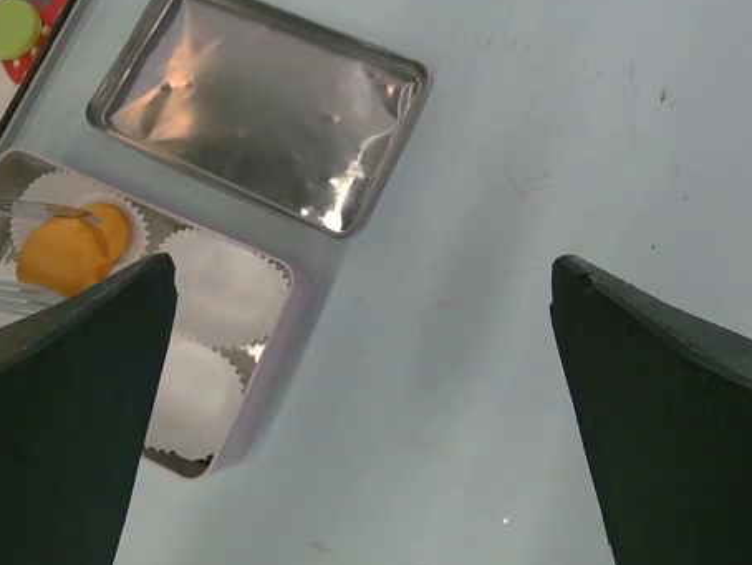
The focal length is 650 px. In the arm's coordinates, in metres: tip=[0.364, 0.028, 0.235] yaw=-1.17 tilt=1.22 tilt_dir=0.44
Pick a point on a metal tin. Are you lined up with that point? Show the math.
Metal tin: pixel (285, 111)
Spot straight below the gripper: (407, 351)
Gap right in the image ≈ -0.071 m
Gap up in the image ≈ 0.144 m
Image right, in the arm's axes = (cos(yaw), sin(yaw)) = (cos(-1.17), sin(-1.17)) = (0.390, -0.921)
Image up, in the arm's axes = (-sin(yaw), cos(yaw)) = (0.921, 0.390)
Move = gap right × image right + gap up × image up = -0.071 × (0.390, -0.921) + 0.144 × (0.921, 0.390) = (0.105, 0.122) m
Target = tip + move = (0.364, 0.028) + (0.105, 0.122) = (0.469, 0.150) m
Length of the move = √(0.105² + 0.122²) = 0.161 m
Lined up (within 0.02 m)? 0.161 ≥ 0.02, so no
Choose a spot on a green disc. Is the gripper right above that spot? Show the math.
Green disc: pixel (10, 25)
Spot straight below the gripper: (407, 351)
Gap right in the image ≈ -0.260 m
Gap up in the image ≈ 0.216 m
Image right, in the arm's axes = (cos(yaw), sin(yaw)) = (cos(-1.17), sin(-1.17)) = (0.390, -0.921)
Image up, in the arm's axes = (-sin(yaw), cos(yaw)) = (0.921, 0.390)
Move = gap right × image right + gap up × image up = -0.260 × (0.390, -0.921) + 0.216 × (0.921, 0.390) = (0.098, 0.324) m
Target = tip + move = (0.364, 0.028) + (0.098, 0.324) = (0.462, 0.352) m
Length of the move = √(0.098² + 0.324²) = 0.338 m
Lined up (within 0.02 m)? 0.338 ≥ 0.02, so no
